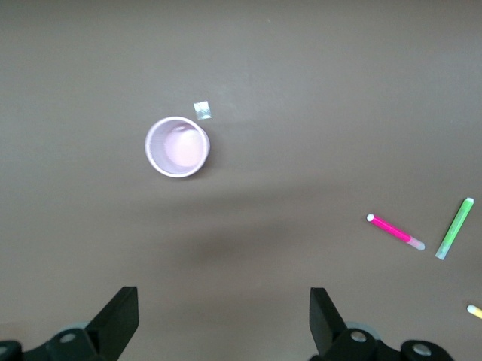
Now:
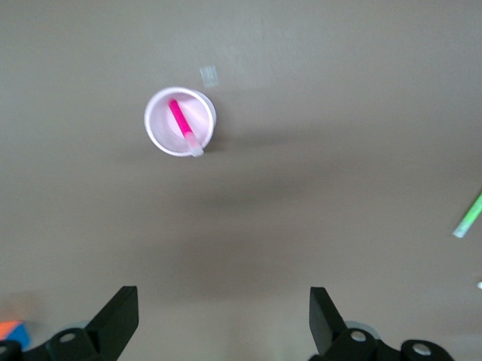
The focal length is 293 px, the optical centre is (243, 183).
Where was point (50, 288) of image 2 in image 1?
[38, 317]
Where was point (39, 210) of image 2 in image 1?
[37, 234]
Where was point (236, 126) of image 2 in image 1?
[226, 154]
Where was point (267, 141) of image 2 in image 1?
[255, 167]
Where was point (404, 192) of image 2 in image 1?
[385, 215]
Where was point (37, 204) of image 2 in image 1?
[36, 227]
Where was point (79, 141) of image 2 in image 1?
[82, 167]
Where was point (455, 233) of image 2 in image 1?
[437, 255]
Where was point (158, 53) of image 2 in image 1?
[159, 90]
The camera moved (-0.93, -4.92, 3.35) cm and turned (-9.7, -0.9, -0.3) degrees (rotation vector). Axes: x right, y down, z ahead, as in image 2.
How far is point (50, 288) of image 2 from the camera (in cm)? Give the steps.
Match in image 1: (38, 317)
Lens distortion: small
Without the rotation = (38, 317) rotated by (9.7, 0.9, 0.3) degrees = (56, 259)
Disparity in y = 259 − 288 = -29 px
Pixels from centre = 259 − 183 = 76 px
Depth = (focal length × move down − pixels from centre × move ahead) / disparity = (293 × (-4.92) − 76 × 3.35) / (-29) = (-1441.56 − 254.6) / (-29) = -1696.16 / (-29) = 58.5 cm
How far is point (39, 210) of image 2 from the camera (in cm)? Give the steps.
Match in image 1: (37, 234)
Lens distortion: small
Without the rotation = (37, 234) rotated by (9.7, 0.9, 0.3) degrees = (47, 183)
Disparity in y = 183 − 210 = -27 px
Pixels from centre = 183 − 183 = 0 px
Depth = (focal length × move down − pixels from centre × move ahead) / disparity = (293 × (-4.92) − 0 × 3.35) / (-27) = (-1441.56 − 0) / (-27) = -1441.56 / (-27) = 53.4 cm
